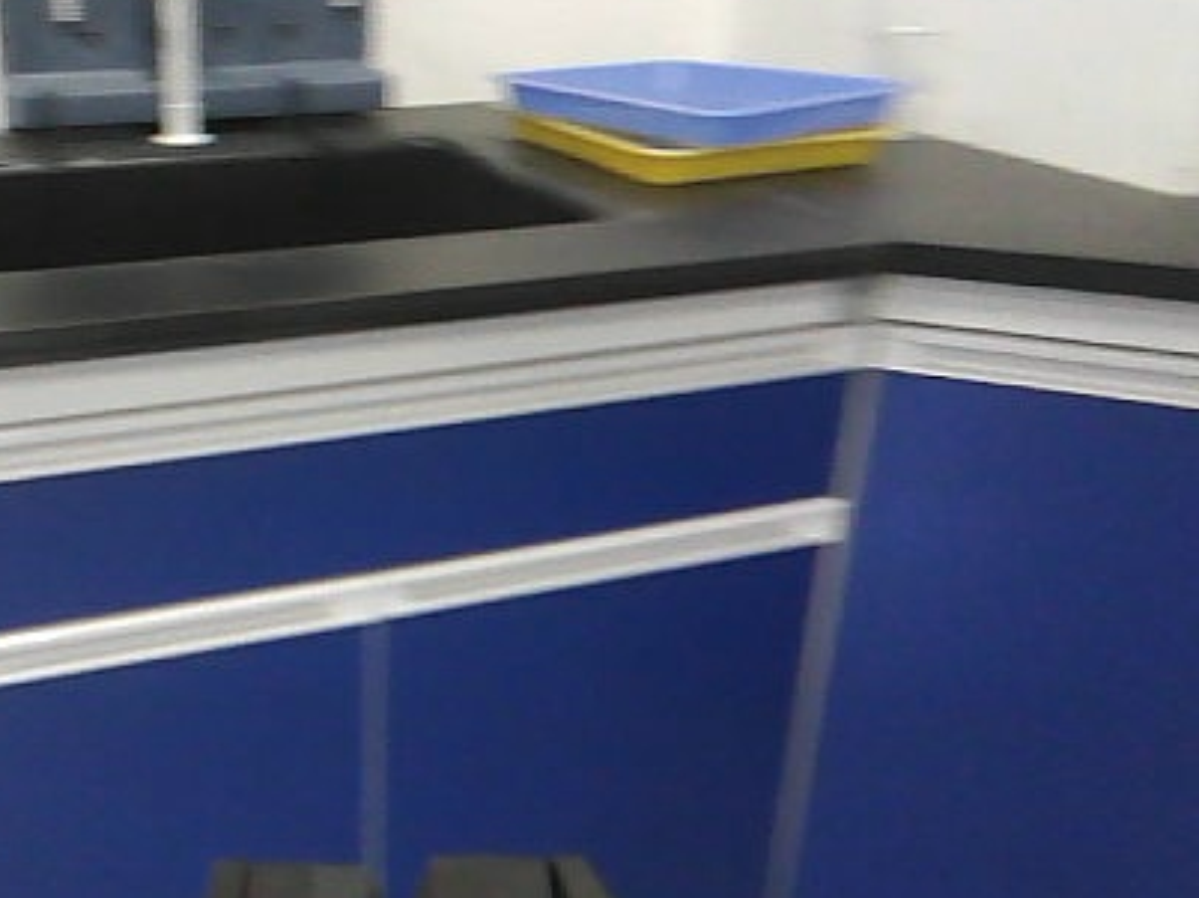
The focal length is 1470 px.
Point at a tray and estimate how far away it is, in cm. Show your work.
Pixel: (612, 102)
Edge pixels: (514, 102), (890, 102)
Size in pixels = 890 - 514 = 376 px
True size ≈ 33.8 cm
Depth = focal length * true size / size in pixels = 1470 * 33.8 / 376 = 132.1 cm
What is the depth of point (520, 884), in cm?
11.3
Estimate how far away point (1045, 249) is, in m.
1.060
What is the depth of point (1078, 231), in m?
1.104
